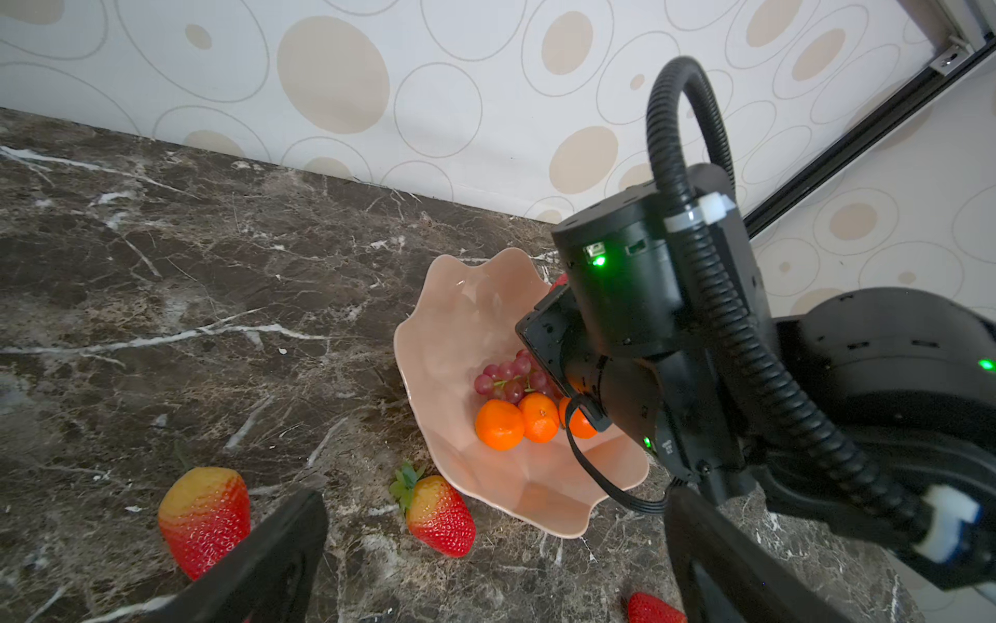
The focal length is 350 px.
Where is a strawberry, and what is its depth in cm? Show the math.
Position in the image: (437, 515)
Opposite edges: (397, 476), (471, 547)
Size in pixels = sqrt((471 - 397)^2 + (547 - 476)^2) = 103 px
Actual size: about 7.3 cm
Depth = focal length * actual size / size in pixels = 350 * 7.3 / 103 = 24.8 cm
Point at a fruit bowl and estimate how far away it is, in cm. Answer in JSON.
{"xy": [458, 332], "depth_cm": 35.5}
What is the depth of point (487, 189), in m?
0.513
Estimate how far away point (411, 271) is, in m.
0.394
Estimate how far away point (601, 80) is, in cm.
42.6
